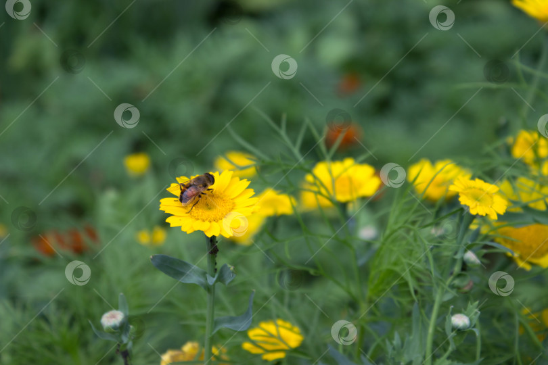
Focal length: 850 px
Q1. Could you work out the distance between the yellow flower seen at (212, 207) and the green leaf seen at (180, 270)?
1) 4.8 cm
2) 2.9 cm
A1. 2

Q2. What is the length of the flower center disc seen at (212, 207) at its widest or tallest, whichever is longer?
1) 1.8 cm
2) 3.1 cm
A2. 1

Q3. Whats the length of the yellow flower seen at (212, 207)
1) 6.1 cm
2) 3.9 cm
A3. 2

